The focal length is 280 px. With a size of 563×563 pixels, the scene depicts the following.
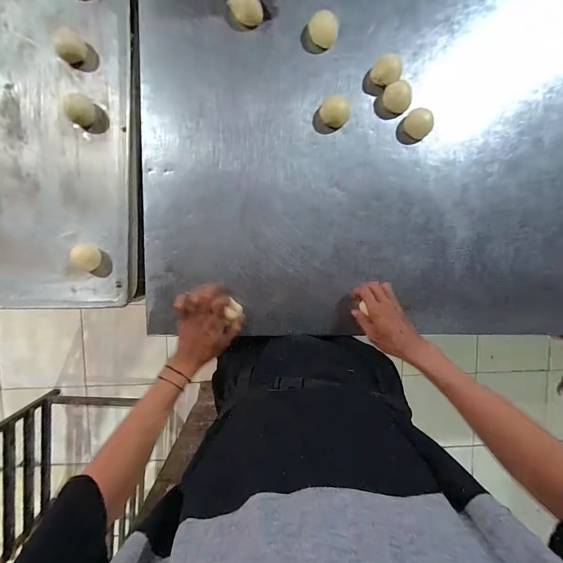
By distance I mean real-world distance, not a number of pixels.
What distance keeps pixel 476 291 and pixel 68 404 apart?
5.662ft

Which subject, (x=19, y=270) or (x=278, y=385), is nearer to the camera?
(x=278, y=385)

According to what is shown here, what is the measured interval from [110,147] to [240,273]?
0.349 metres

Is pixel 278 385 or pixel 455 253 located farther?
pixel 455 253

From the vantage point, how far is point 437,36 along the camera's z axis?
1.788 ft

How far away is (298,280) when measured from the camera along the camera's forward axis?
0.563 meters

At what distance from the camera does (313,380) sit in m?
0.421

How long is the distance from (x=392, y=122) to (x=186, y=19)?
1.398ft

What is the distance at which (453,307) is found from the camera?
0.598m

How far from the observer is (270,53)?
0.536 m

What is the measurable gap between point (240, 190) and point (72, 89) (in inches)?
14.74

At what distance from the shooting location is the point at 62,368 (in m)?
1.382

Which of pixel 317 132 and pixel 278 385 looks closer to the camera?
pixel 278 385

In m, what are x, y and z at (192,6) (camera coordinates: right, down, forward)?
(-0.161, -0.499, 0.514)

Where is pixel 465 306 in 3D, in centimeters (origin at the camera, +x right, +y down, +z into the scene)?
(38.9, 5.3, 59.7)

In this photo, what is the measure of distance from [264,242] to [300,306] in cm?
14.5

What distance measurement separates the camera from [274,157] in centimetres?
54.3

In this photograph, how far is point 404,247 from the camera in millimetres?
584

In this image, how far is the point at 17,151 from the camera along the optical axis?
543mm

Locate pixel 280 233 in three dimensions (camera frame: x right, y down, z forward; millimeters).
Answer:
(-1, -95, 559)

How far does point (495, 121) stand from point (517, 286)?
1.105ft
